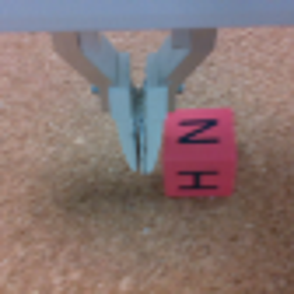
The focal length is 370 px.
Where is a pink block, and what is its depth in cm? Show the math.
Pixel: (201, 152)
Opposite edges: (201, 110), (201, 194)
Apparent size = 194 − 110 = 84 px
Real size ≈ 4.3 cm
Distance = focal length × real size ÷ apparent size = 370 × 4.3 ÷ 84 = 18.9 cm
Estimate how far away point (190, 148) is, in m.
0.178
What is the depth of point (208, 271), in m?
0.174
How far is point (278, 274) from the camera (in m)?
0.170
